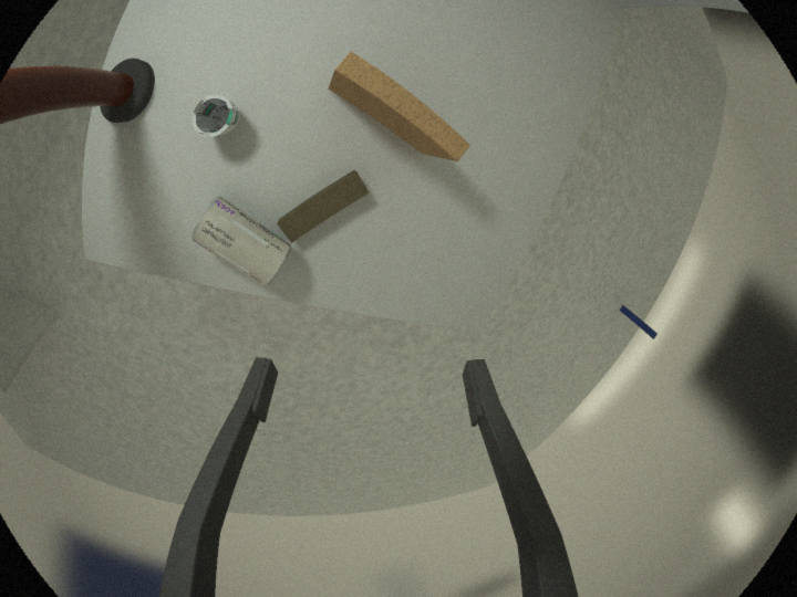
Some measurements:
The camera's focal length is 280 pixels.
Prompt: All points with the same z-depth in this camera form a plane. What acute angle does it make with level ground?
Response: 37°.

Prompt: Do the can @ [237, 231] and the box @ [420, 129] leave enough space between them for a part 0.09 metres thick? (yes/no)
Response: Yes.

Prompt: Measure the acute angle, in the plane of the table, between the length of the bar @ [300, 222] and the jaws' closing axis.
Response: 28°.

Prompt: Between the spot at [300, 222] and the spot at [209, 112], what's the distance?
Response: 0.19 metres.

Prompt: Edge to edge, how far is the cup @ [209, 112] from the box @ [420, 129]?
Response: 0.11 metres.

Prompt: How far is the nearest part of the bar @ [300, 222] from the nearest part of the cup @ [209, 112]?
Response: 0.14 metres.

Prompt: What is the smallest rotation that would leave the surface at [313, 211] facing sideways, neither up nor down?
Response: 90°.

